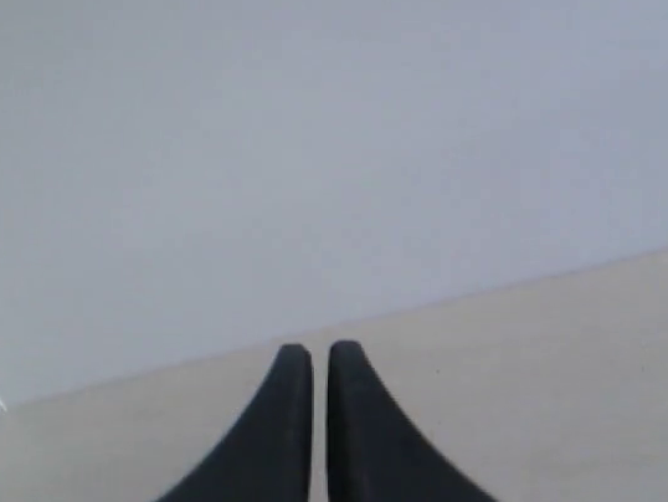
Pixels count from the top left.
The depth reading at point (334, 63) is 539 mm.
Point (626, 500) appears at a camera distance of 378 mm.
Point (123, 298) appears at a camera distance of 721 mm.
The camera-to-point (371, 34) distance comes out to 519 mm.
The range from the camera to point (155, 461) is 596 mm.
